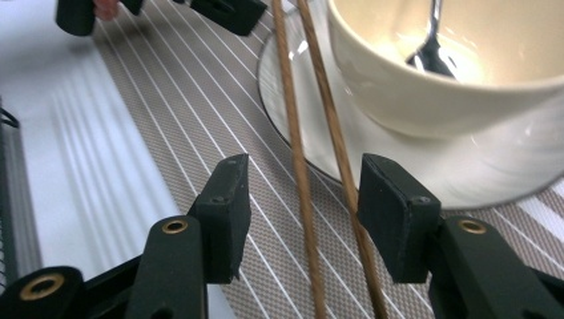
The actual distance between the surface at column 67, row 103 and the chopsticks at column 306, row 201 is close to 191 mm.
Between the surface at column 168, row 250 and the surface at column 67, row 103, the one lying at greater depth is the surface at column 67, row 103.
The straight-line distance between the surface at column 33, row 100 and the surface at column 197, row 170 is 149 mm.
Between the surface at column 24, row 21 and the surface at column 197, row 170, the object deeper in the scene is the surface at column 24, row 21.
